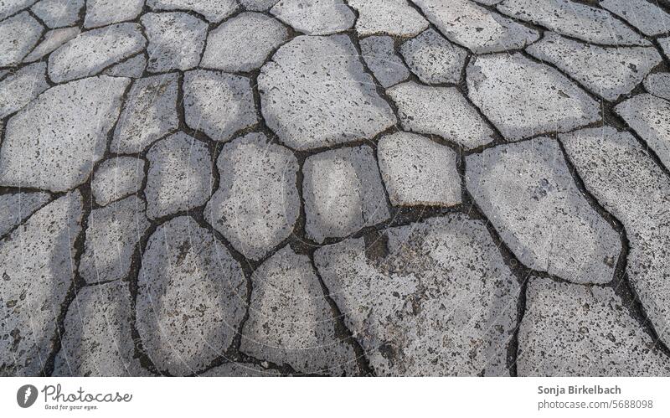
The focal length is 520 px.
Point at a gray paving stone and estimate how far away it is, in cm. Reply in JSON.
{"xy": [426, 299], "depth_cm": 155.1}
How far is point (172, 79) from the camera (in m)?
2.090
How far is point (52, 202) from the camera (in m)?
1.792
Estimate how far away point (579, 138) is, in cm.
185.3
